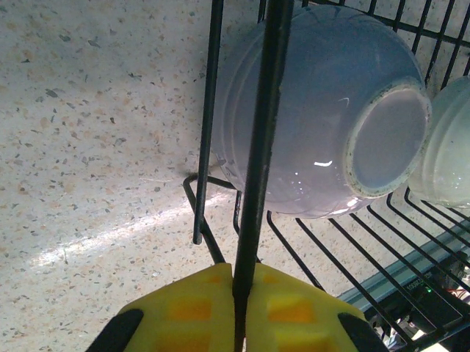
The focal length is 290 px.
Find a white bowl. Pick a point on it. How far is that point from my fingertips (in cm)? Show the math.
Where the fingertips would meet: pixel (238, 280), depth ≈ 9.3 cm
White bowl: pixel (439, 180), depth ≈ 20.9 cm
Forward = object depth - fingertip depth = 20.9 - 9.3 = 11.6 cm
Right of the fingertips ≈ 15.0 cm
Down from the fingertips ≈ -3.1 cm
Distance = √(forward² + right² + down²) = √(11.6² + 15.0² + (-3.1)²) = 19.2 cm
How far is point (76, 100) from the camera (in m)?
0.141
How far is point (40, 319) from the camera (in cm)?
17.0
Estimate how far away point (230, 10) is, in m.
0.160
